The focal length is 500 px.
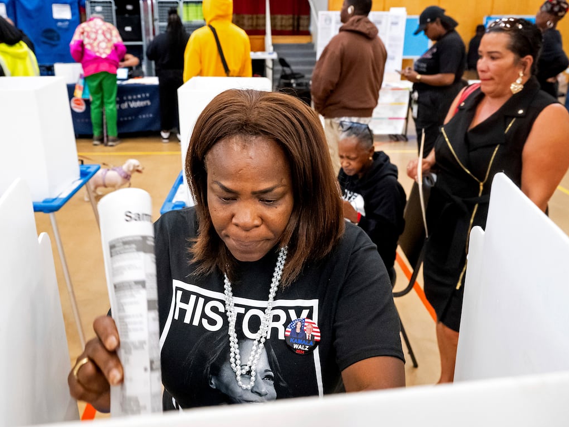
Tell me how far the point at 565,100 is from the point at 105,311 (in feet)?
26.9

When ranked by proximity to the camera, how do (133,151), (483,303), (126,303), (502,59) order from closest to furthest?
(126,303), (483,303), (502,59), (133,151)

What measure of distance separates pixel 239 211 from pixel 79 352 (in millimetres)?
1951

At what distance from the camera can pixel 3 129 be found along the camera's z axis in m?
2.00

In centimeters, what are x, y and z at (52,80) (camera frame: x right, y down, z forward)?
(-107, -61, 222)

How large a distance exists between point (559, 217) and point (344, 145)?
3131 millimetres

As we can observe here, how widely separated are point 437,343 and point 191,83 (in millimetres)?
1843

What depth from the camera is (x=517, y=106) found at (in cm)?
183

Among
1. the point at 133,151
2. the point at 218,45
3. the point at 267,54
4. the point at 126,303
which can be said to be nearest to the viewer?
the point at 126,303

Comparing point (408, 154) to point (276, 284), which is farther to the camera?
point (408, 154)

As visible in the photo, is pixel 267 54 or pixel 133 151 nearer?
pixel 133 151

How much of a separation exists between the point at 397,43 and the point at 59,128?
603 centimetres

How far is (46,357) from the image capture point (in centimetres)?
93

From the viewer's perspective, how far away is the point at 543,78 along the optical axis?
5121 mm

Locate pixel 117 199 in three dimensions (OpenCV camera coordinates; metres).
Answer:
(-0.24, -0.02, 0.71)

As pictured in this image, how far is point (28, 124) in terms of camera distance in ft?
6.57

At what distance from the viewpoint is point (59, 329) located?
40.8 inches

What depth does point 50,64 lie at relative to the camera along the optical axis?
861 centimetres

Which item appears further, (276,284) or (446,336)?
(446,336)

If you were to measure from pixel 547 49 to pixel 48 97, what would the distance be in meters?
4.86

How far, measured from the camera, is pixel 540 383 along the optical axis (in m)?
0.45

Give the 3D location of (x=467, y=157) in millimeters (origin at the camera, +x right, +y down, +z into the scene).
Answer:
(687, -213, 1929)

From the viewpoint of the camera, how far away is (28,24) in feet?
28.3
